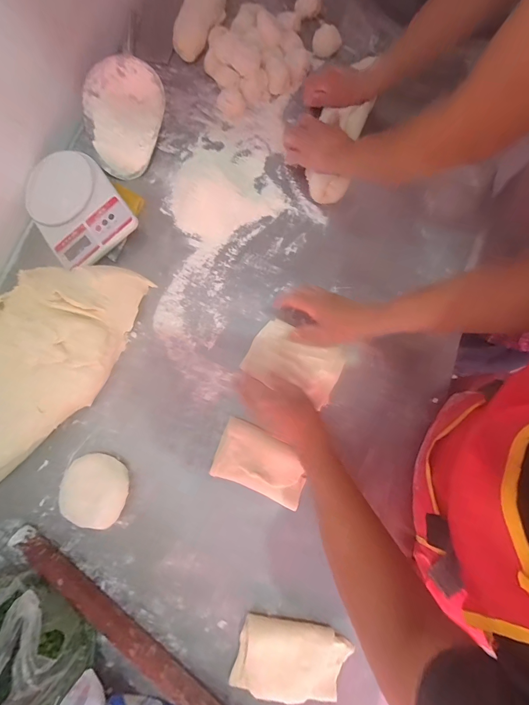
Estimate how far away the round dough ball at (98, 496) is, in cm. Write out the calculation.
Opposite edges: (94, 452), (94, 530)
Physical span: about 11.4 cm
Apparent span = 530 - 452 = 78 px
Focal length: about 330 px
Distance from the camera = focal length * physical span / apparent span = 330 * 11.4 / 78 = 48.2 cm
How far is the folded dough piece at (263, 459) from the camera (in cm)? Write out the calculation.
Opposite edges: (218, 444), (305, 481)
Physical span: about 14.2 cm
Apparent span = sqrt((305 - 218)^2 + (481 - 444)^2) = 95 px
Distance from the camera = focal length * physical span / apparent span = 330 * 14.2 / 95 = 49.3 cm
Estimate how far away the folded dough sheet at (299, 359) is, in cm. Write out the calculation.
Opposite edges: (252, 341), (336, 382)
Physical span: about 14.7 cm
Apparent span = sqrt((336 - 252)^2 + (382 - 341)^2) = 93 px
Distance from the camera = focal length * physical span / apparent span = 330 * 14.7 / 93 = 52.2 cm
